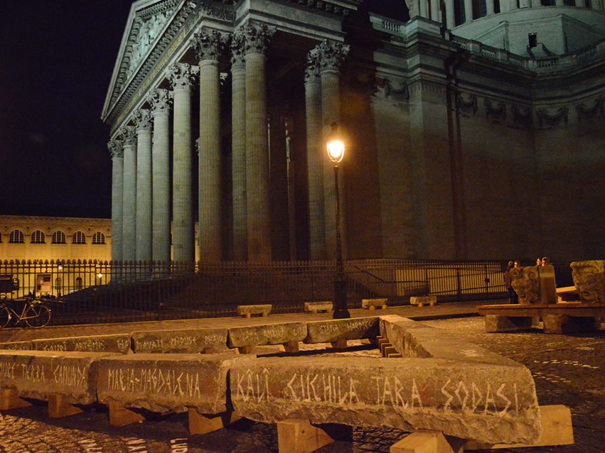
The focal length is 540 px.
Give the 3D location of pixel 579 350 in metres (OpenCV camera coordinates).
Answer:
(4.73, 2.12, 9.14)

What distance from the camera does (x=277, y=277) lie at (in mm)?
23116

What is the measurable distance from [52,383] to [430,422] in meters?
4.16

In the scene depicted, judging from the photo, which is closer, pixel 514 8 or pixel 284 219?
pixel 284 219

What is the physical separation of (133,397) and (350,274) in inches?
827

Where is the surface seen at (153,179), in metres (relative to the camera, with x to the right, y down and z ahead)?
(-9.36, -2.98, 34.14)

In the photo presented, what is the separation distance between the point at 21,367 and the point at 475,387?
510cm

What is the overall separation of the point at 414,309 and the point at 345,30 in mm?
18024

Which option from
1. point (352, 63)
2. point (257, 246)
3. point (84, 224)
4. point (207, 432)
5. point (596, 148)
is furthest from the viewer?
point (84, 224)

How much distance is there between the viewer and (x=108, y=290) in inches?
1162

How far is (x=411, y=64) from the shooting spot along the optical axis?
1341 inches

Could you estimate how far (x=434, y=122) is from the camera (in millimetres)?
34044

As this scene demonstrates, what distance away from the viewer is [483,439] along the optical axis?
3.60 meters

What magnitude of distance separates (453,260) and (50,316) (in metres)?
22.8

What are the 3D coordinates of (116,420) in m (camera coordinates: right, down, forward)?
(-1.89, 1.98, 5.52)

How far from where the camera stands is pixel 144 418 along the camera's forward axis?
579cm

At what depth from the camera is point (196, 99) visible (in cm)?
3657

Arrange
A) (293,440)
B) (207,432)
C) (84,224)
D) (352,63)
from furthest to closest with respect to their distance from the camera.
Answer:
(84,224), (352,63), (207,432), (293,440)

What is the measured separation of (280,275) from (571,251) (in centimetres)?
2717

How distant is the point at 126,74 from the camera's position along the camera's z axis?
4172cm

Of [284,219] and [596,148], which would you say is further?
[596,148]

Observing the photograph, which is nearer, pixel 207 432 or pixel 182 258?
pixel 207 432

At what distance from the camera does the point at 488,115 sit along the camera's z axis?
38.7 meters
